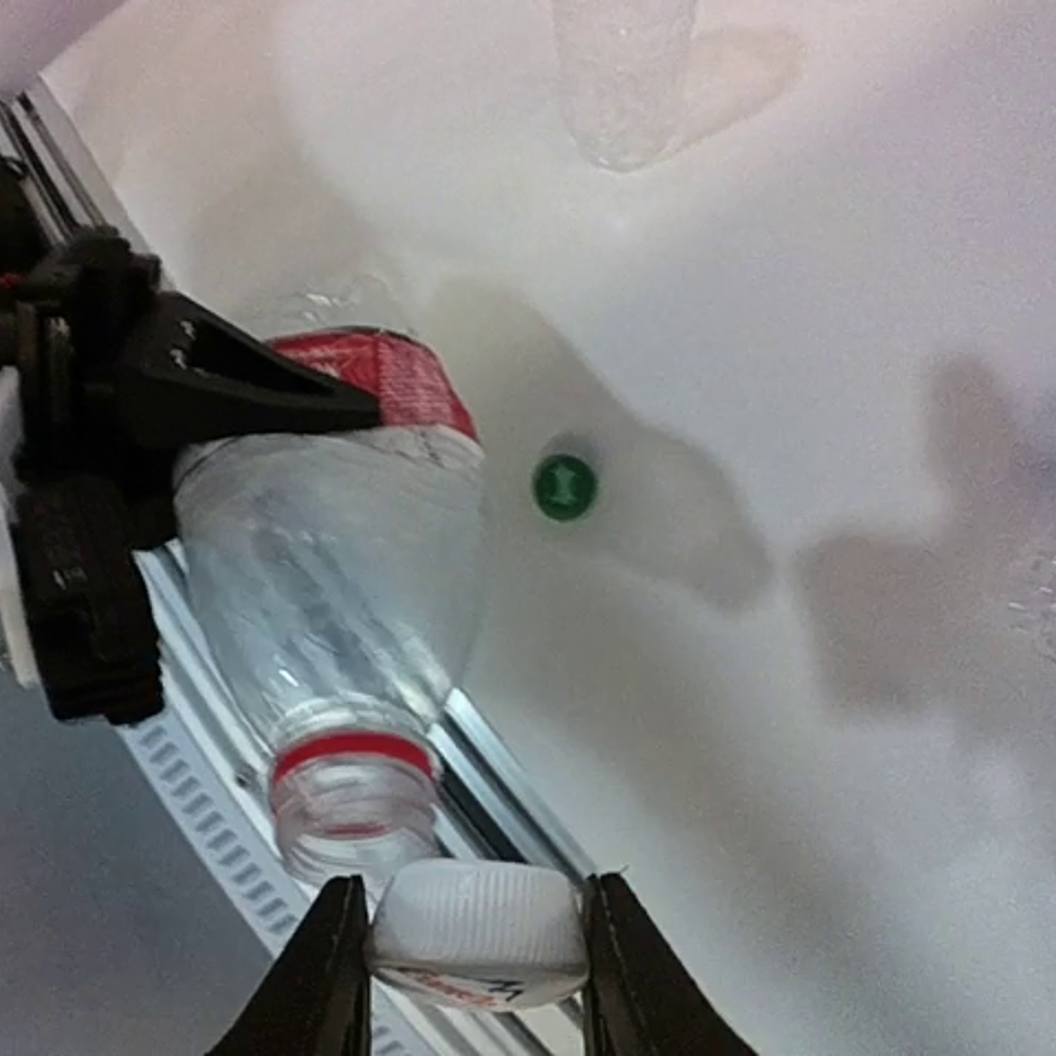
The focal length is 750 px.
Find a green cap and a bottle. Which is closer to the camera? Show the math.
Green cap: pixel (566, 482), depth ~ 34.2 cm
Bottle: pixel (333, 548), depth ~ 15.6 cm
Comparison: 15.6 < 34.2
Closer: bottle
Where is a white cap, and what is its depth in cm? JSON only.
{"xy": [485, 936], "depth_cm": 8.0}
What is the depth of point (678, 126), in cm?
37.3
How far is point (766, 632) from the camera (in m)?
0.329
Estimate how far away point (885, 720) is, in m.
0.313
